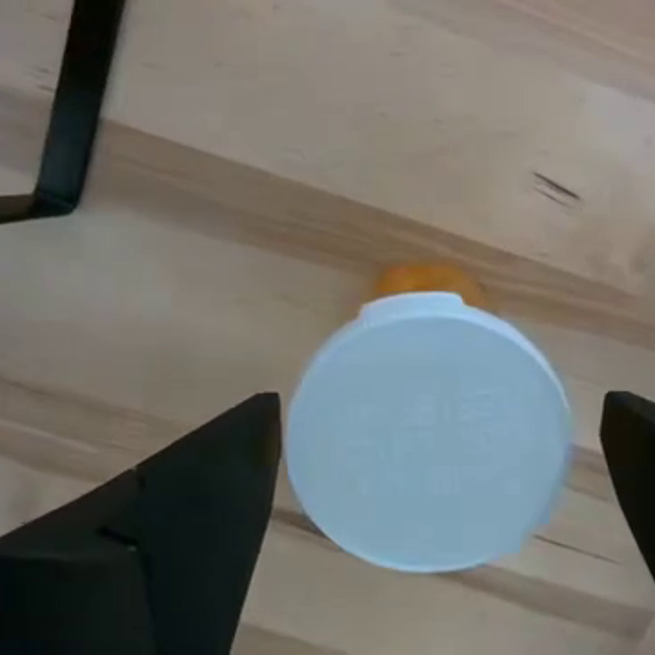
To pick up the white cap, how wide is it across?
roughly 4 cm

